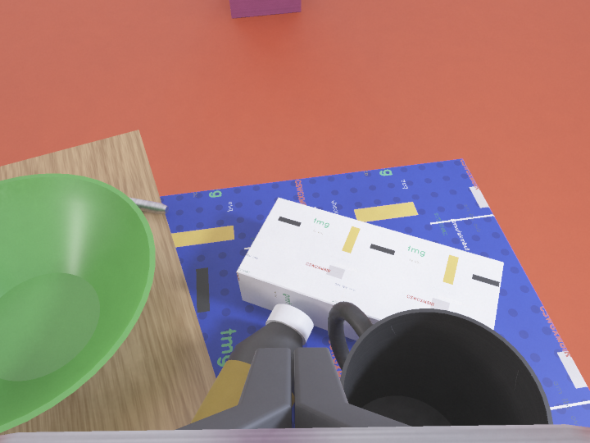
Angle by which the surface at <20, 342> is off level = 0°
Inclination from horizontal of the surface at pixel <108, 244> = 46°
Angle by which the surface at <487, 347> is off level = 90°
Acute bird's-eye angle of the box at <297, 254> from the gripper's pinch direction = 23°
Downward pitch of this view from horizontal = 51°
